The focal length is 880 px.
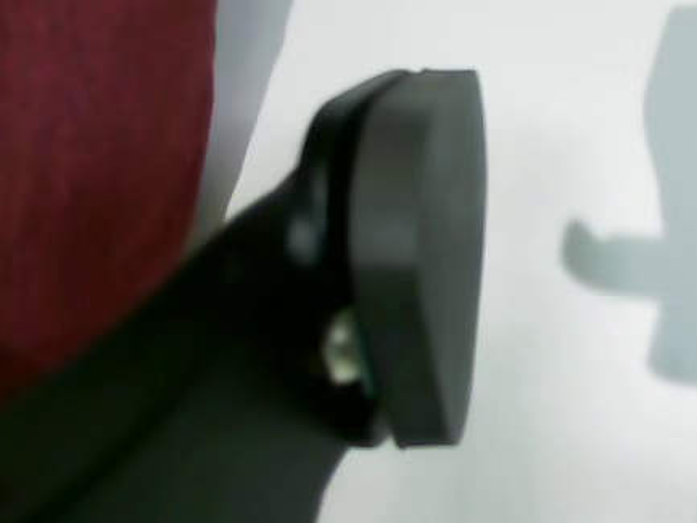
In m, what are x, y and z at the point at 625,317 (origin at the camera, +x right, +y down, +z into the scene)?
(0.063, 0.014, 0.199)

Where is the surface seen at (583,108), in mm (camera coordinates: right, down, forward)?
(54, -36, 201)

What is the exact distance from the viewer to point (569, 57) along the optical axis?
0.202 meters

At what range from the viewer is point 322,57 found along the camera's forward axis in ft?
0.774

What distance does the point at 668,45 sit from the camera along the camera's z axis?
7.41 inches

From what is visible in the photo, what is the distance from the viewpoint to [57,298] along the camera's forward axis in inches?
9.70

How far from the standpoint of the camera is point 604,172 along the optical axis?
0.653 feet

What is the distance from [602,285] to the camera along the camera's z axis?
20.1 centimetres

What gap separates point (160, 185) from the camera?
0.806 ft

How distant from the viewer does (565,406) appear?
0.208m

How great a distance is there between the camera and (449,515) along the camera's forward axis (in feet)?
0.742
